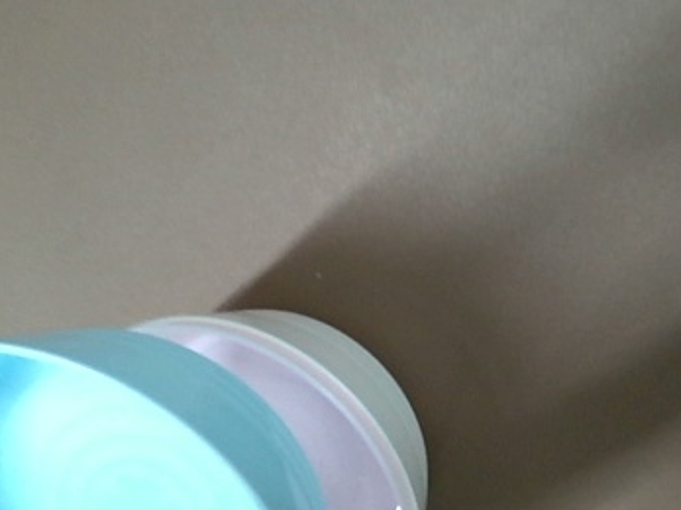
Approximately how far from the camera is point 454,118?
0.708 feet

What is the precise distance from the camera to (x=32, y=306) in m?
0.290

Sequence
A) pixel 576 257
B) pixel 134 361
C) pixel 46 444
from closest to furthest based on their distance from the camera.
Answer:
pixel 134 361, pixel 46 444, pixel 576 257

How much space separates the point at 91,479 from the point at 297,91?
12.4 centimetres

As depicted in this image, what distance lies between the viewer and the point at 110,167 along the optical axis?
0.263 m

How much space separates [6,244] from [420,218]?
0.160 metres

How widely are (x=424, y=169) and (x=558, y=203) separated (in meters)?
0.039

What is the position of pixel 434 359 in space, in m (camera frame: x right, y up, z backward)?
(0.029, -0.033, -0.233)

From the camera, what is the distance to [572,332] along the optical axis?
0.215m

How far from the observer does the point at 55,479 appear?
18.8cm

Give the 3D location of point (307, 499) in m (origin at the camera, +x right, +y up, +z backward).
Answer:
(-0.007, -0.049, -0.150)

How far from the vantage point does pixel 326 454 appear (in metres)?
0.200

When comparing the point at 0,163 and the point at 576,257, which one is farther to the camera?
the point at 0,163

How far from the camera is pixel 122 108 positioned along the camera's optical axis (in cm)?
25.6

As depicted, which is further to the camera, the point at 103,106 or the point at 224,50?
the point at 103,106

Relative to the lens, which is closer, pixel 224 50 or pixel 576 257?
pixel 576 257

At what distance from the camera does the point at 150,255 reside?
10.44 inches

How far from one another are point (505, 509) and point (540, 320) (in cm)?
6.5

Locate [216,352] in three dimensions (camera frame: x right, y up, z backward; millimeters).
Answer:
(-33, -27, -207)

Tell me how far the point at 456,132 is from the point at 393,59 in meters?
0.027

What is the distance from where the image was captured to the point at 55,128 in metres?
0.268

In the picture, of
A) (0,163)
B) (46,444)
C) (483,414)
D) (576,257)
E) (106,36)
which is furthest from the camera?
(0,163)

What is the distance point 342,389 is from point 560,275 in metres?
0.070
